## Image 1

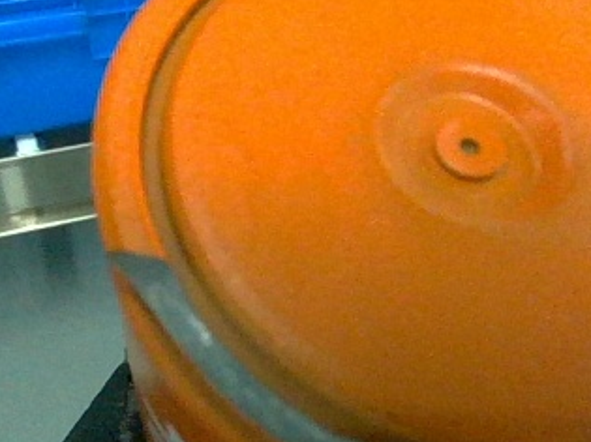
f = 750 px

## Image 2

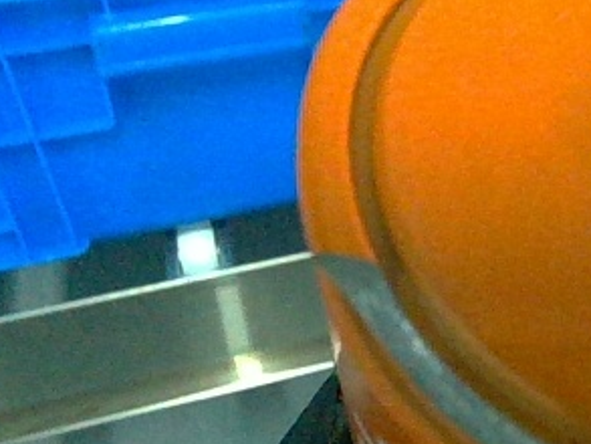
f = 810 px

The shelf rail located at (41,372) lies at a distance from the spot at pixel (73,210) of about 8.8 centimetres.
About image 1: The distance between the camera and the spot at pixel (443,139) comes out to 6.7 centimetres.
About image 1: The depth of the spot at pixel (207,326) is 6.8 centimetres.
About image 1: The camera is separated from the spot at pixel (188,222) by 6.8 centimetres.
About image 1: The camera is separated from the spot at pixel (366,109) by 6.6 centimetres.
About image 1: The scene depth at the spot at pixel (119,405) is 8.6 centimetres.
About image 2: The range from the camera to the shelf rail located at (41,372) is 46.2 centimetres.
